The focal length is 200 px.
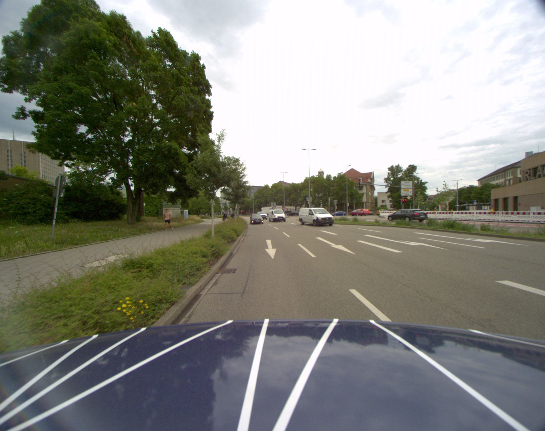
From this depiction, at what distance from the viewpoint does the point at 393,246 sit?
9.04m

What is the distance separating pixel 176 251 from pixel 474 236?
13825 mm

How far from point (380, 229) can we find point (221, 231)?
11.9 m

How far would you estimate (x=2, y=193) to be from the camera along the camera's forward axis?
54.3 ft

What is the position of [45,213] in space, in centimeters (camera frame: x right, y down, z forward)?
(-2019, -18, 1762)

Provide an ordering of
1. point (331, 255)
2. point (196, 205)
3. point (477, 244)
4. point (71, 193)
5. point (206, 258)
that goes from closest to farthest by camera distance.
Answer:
point (206, 258), point (331, 255), point (477, 244), point (71, 193), point (196, 205)

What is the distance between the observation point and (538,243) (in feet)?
27.1

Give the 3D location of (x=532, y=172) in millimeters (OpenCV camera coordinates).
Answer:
(31642, -5287, 25886)

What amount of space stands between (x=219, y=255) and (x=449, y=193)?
39.3 meters

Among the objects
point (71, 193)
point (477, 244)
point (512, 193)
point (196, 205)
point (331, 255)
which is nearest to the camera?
point (331, 255)

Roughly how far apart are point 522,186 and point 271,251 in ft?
124

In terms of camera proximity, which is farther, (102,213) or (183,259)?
(102,213)

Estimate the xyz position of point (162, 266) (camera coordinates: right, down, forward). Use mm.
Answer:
(-2554, 1172, 4660)

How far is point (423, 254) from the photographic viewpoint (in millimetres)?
7360

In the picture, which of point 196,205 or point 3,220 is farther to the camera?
point 196,205

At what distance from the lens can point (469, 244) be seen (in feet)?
29.7

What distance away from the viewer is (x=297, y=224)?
25533 mm

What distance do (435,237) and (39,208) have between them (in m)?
29.7

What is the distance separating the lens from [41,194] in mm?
17879

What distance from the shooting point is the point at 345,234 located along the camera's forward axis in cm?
1397

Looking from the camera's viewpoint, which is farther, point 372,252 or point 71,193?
point 71,193

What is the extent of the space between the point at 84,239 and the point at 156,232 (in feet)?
18.6

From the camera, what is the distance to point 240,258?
7.72m
